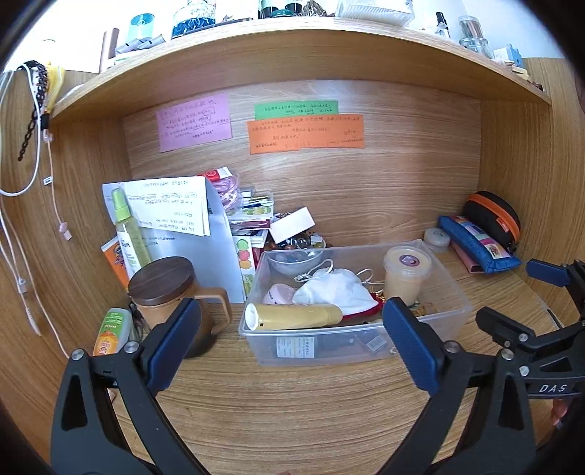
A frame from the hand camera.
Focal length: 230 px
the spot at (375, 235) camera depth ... 46 centimeters
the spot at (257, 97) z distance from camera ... 33 centimeters
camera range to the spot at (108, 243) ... 28 centimeters
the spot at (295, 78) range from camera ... 31 centimeters
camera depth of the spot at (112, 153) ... 30 centimeters
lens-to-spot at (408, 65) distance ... 22 centimeters
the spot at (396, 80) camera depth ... 30 centimeters
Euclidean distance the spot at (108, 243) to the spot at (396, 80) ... 57 centimeters
